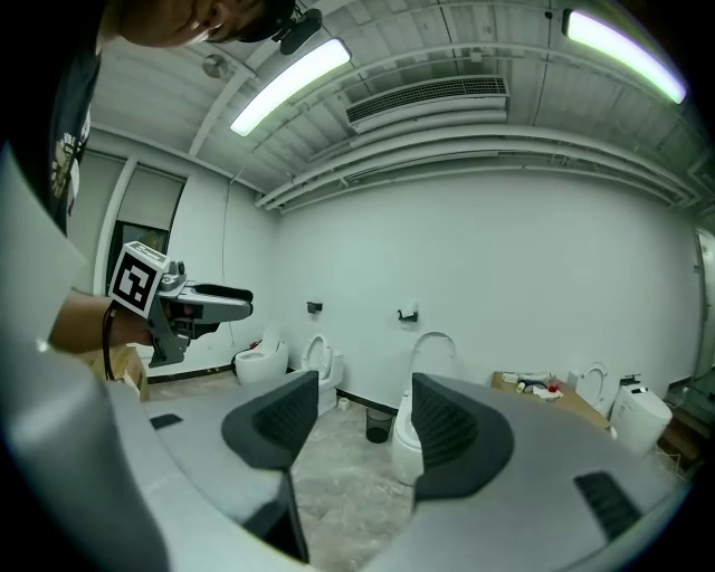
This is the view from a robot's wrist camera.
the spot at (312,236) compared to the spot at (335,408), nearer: the spot at (335,408)
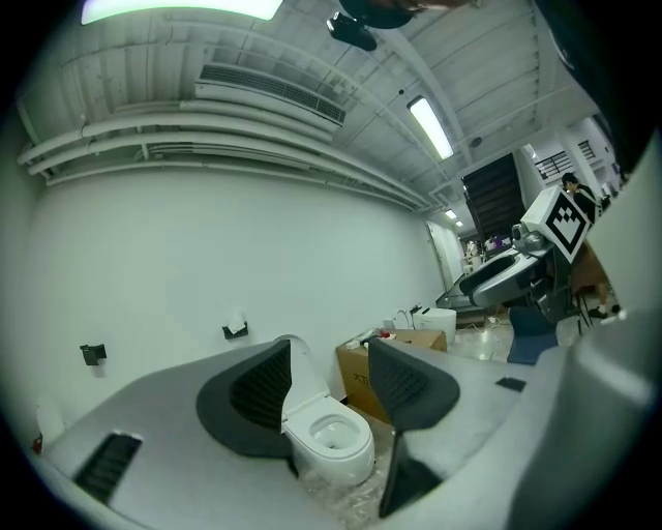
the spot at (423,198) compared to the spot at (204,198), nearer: the spot at (204,198)
